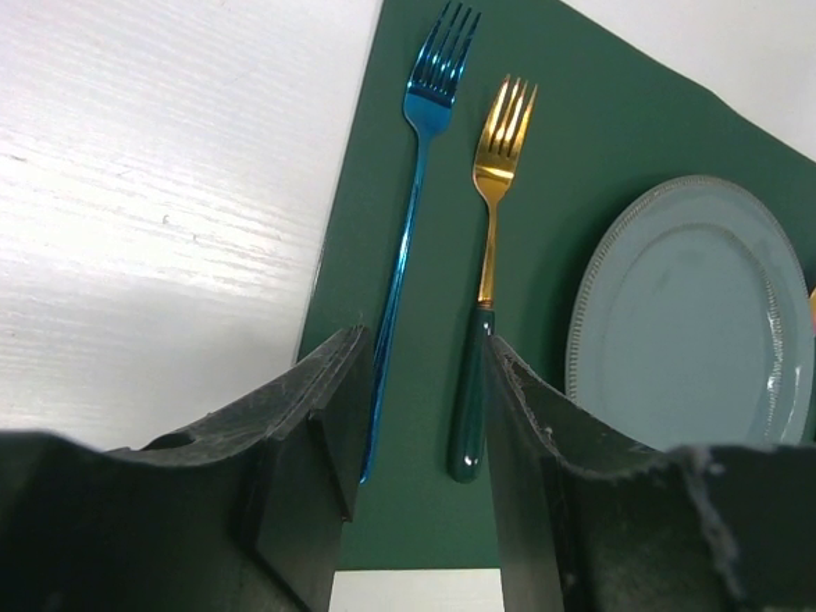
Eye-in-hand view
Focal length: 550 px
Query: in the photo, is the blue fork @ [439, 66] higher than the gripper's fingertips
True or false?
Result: true
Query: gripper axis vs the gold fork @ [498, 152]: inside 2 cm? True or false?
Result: false
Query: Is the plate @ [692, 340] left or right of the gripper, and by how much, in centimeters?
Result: right by 15.7 cm
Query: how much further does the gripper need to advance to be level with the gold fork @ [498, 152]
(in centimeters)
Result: approximately 13.8 cm
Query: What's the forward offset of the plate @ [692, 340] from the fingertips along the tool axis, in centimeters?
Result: approximately 10.4 cm
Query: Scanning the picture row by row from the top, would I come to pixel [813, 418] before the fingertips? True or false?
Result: false
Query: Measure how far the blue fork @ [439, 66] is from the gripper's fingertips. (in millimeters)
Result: approximately 153 mm
